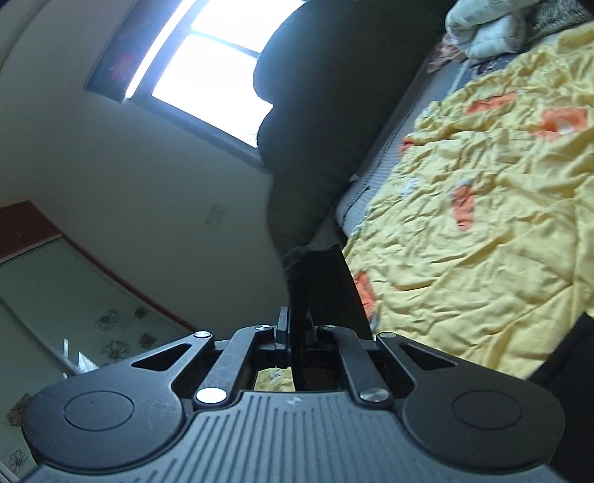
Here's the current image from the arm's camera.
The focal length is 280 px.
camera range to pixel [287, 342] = 9.4 centimetres.
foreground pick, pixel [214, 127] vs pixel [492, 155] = Pixel [492, 155].
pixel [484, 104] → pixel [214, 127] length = 133.4 centimetres.
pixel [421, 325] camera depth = 29.4 centimetres.
